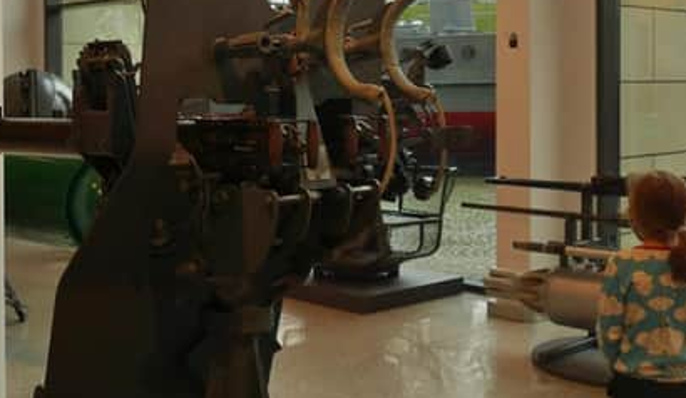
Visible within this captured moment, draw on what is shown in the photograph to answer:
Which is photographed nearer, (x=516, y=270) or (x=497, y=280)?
(x=497, y=280)

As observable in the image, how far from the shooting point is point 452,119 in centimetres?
713

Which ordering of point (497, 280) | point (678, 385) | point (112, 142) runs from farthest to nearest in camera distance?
point (497, 280) > point (678, 385) > point (112, 142)

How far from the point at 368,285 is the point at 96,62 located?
4.19 m

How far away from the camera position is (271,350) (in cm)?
249

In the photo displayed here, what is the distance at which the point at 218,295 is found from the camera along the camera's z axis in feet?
7.35

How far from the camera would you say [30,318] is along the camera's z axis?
5.88 metres

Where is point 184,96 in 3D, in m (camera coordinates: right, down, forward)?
(-0.32, -0.21, 2.19)

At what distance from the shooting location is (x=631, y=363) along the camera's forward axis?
8.25 ft

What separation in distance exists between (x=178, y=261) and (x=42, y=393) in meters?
0.38

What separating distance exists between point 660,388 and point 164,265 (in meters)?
1.15

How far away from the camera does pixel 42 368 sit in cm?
478

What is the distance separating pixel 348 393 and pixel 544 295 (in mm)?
956

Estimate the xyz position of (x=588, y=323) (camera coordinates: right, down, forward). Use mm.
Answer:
(1002, 511, 4593)

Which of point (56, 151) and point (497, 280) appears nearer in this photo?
point (56, 151)

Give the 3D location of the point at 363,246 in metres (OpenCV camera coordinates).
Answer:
(0.04, 0.10, 2.24)

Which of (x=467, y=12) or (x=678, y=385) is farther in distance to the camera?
(x=467, y=12)

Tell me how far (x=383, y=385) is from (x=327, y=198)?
249cm

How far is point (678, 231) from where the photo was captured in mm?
2533

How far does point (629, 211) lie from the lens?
260cm

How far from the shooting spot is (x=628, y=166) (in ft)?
20.0

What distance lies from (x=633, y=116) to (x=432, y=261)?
71.8 inches

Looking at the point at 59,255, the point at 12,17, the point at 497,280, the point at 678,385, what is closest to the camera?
the point at 678,385
